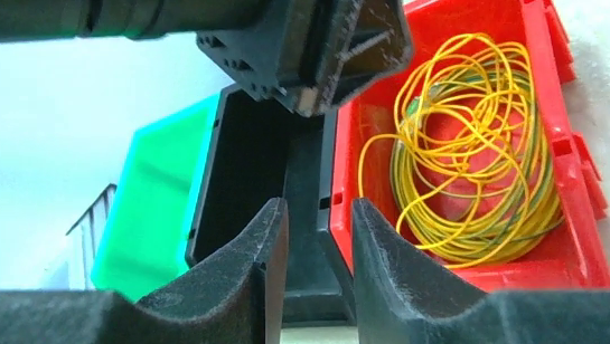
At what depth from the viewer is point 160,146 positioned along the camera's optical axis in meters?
0.449

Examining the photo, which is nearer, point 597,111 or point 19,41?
point 19,41

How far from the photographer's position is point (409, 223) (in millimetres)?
288

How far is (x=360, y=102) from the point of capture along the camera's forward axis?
294 millimetres

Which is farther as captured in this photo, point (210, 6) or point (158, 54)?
point (158, 54)

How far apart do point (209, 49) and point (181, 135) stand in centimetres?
24.8

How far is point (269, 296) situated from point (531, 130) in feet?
0.612

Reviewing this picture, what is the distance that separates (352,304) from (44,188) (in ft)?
1.526

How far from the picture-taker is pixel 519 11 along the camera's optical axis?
0.271m

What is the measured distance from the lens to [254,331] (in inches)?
3.30

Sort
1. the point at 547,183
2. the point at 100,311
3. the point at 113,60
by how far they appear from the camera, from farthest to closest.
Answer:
the point at 113,60 > the point at 547,183 > the point at 100,311

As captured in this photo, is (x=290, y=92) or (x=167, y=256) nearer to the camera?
(x=290, y=92)

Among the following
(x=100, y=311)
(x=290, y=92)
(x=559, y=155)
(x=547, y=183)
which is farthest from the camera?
(x=547, y=183)

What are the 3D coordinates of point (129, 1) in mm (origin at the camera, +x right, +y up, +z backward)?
(-46, 45, -128)

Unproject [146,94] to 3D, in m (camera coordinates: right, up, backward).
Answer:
(-0.183, 0.090, -0.563)

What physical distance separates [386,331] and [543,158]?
201 mm

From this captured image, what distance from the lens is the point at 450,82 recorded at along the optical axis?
31.6cm

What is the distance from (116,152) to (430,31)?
0.432 meters

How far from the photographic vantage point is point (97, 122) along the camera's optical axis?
564mm

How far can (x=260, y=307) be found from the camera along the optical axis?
0.294 feet

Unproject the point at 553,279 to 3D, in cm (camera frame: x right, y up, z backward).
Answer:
(11.0, -4.8, -21.2)

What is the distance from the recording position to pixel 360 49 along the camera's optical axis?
0.195 m

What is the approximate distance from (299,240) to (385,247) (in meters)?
0.277
